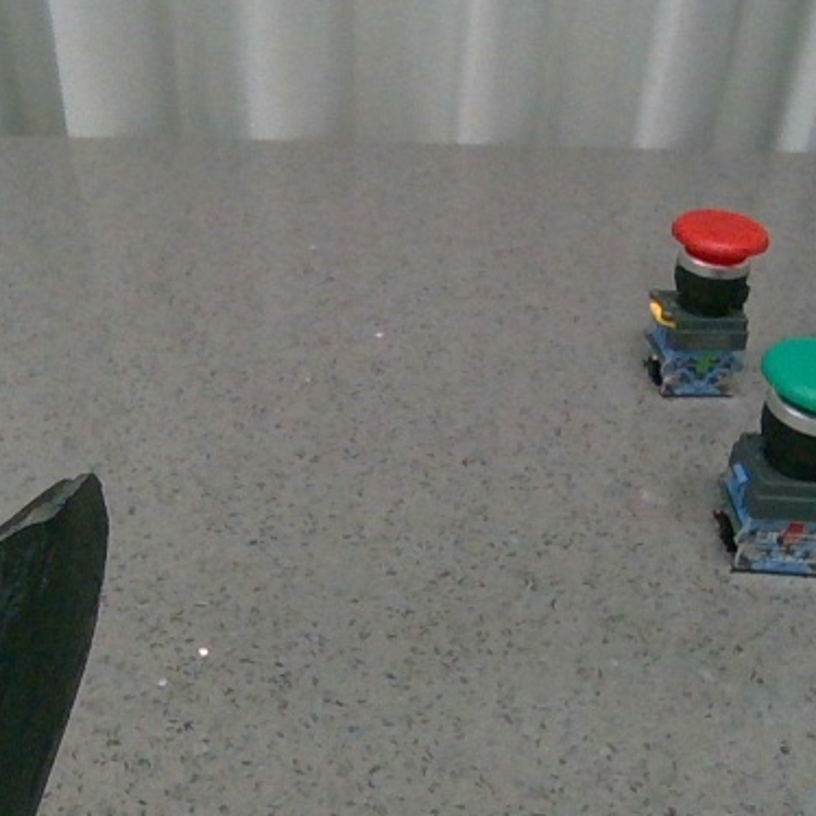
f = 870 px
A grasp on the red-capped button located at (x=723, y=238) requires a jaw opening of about 4 cm.
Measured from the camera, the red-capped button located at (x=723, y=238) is 35 cm away.
